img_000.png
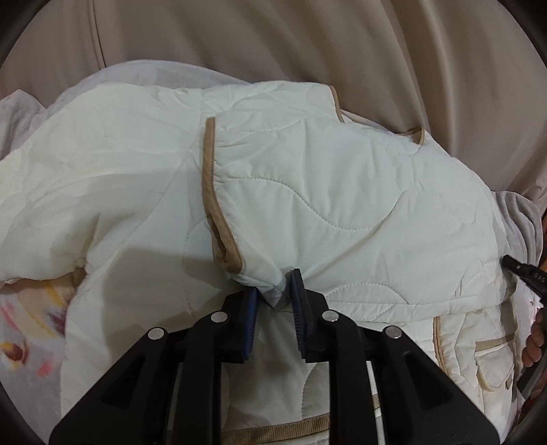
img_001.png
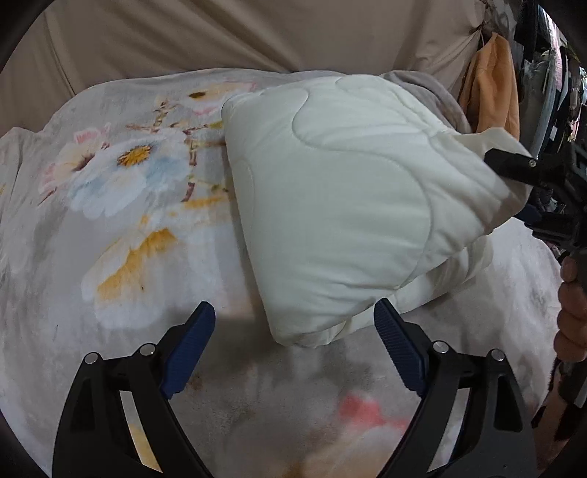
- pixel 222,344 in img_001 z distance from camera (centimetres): 14.6
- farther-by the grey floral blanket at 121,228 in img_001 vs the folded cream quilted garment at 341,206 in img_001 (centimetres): 7.5
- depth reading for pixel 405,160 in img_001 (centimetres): 11.6
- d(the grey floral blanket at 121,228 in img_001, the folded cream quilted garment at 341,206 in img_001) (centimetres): 22.5
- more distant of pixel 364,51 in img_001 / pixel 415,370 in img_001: pixel 364,51 in img_001
